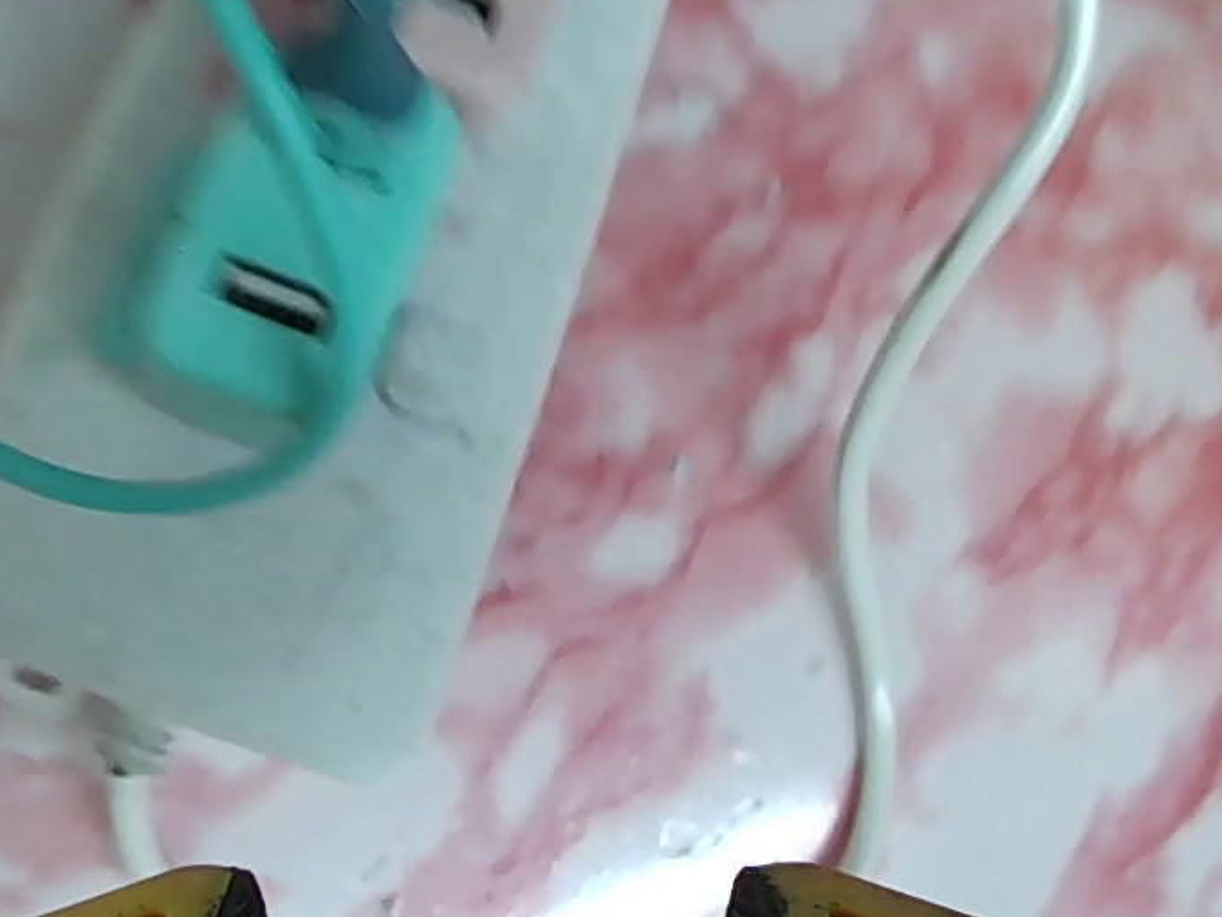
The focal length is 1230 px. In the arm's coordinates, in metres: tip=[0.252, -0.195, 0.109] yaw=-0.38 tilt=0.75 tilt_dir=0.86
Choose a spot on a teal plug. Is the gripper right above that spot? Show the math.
Teal plug: pixel (255, 257)
Where the gripper would land: (271, 761)
Gap right in the image ≈ -0.010 m
Gap up in the image ≈ 0.058 m
Image right, in the arm's axes = (cos(yaw), sin(yaw)) = (cos(-0.38), sin(-0.38)) = (0.929, -0.371)
Image up, in the arm's axes = (-sin(yaw), cos(yaw)) = (0.371, 0.929)
Move = gap right × image right + gap up × image up = -0.010 × (0.929, -0.371) + 0.058 × (0.371, 0.929) = (0.012, 0.058) m
Goal = tip + move = (0.252, -0.195) + (0.012, 0.058) = (0.264, -0.137) m
Distance to move = √(0.012² + 0.058²) = 0.059 m
Lined up (within 0.02 m)? 0.059 ≥ 0.02, so no
